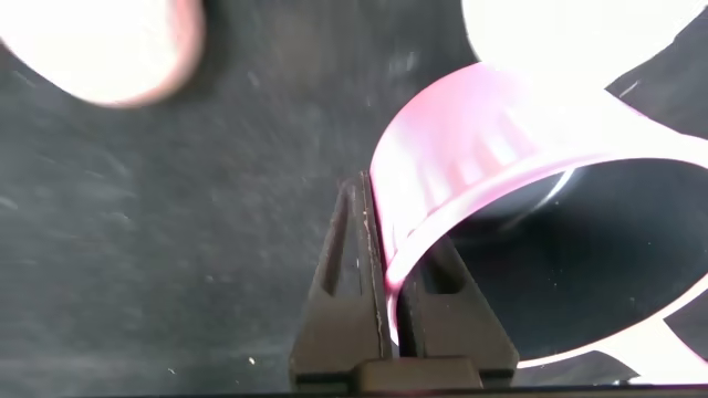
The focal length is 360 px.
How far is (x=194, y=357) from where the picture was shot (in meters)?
0.256

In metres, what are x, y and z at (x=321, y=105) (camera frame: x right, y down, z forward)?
(-0.013, -0.048, 0.188)

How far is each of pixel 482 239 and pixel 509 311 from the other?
2.6 cm

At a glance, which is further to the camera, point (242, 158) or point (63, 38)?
point (242, 158)

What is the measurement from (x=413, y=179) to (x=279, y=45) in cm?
13.1

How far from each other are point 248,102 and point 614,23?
197mm

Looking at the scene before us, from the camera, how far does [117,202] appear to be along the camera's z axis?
19.7 cm

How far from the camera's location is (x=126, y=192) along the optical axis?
195 mm

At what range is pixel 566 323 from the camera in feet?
0.323

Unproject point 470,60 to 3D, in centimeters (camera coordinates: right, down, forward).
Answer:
(6.5, -7.2, 18.7)

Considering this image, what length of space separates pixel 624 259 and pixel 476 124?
6.2 centimetres

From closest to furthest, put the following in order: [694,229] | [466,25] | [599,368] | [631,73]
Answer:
1. [694,229]
2. [466,25]
3. [631,73]
4. [599,368]

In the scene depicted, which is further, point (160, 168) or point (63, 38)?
point (160, 168)

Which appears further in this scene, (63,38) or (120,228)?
(120,228)

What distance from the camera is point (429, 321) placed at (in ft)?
0.199

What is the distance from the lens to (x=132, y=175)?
0.190 metres

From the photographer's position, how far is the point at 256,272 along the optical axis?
0.230 meters

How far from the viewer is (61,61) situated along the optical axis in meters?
0.124

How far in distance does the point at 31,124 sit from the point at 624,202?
0.243 metres

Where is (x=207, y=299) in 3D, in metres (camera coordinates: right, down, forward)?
(-0.092, 0.067, 0.234)

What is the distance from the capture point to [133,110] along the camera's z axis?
0.175 meters

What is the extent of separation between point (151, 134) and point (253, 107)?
0.054 meters

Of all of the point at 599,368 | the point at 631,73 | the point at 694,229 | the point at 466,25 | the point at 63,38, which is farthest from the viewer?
the point at 599,368
